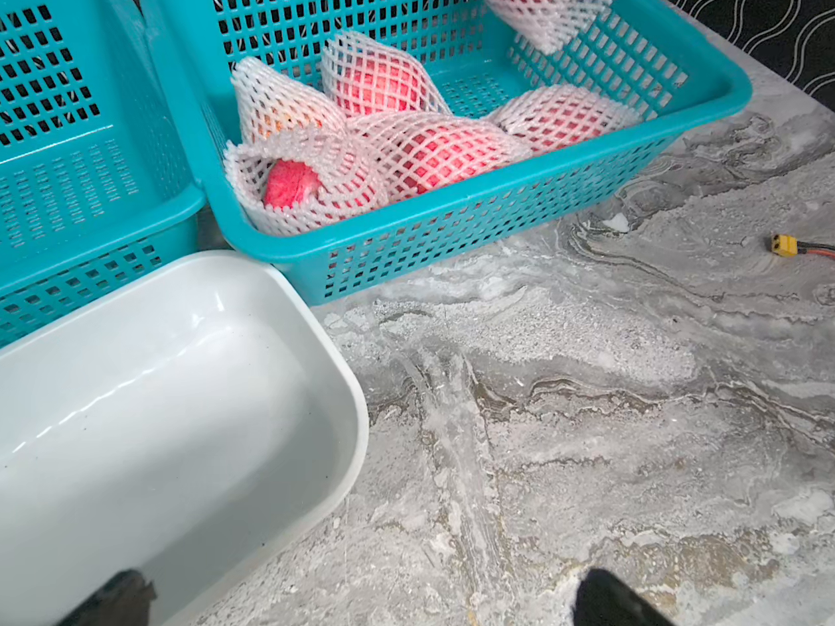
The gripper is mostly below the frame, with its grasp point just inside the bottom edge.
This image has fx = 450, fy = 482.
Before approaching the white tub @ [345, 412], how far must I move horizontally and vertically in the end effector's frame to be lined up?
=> Shift 0.4 in to the left and 1.8 in down.
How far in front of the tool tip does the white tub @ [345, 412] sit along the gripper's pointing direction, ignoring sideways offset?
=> Roughly 5.2 in ahead of the tips.
